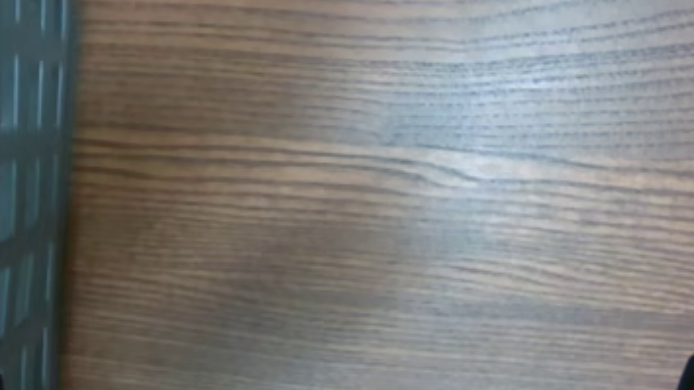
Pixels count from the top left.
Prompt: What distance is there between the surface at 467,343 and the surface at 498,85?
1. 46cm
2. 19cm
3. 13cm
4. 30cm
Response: 3

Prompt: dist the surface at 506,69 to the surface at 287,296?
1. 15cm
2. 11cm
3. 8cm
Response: 1

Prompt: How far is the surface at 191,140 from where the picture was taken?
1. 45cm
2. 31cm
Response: 2

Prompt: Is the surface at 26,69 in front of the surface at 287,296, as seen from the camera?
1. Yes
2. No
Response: 1

